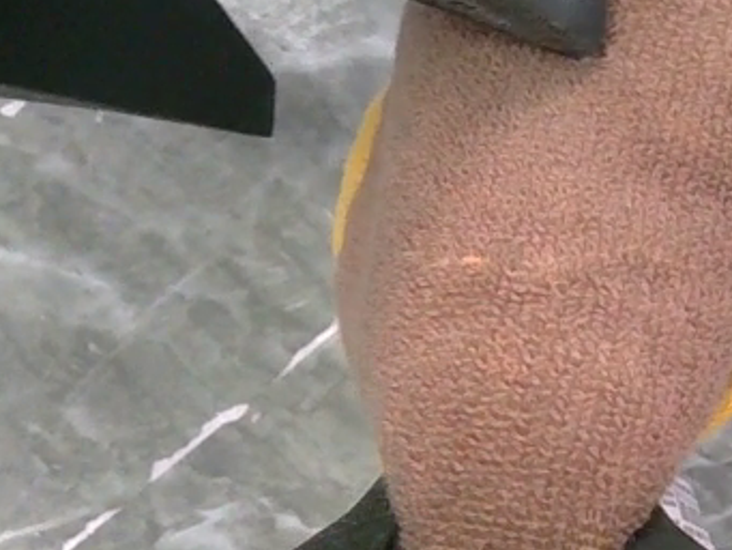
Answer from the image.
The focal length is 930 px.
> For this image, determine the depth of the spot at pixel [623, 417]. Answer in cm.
9.4 centimetres
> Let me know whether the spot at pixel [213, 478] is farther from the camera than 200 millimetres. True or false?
True
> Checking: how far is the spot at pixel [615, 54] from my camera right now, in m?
0.110 metres
